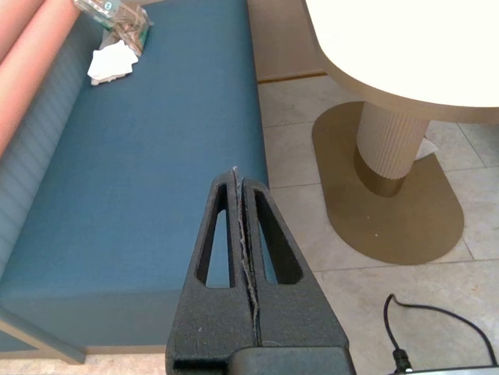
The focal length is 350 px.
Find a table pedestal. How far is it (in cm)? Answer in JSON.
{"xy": [394, 210], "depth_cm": 101.7}
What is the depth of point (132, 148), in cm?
87.6
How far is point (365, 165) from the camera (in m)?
1.09
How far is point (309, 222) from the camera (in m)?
1.05
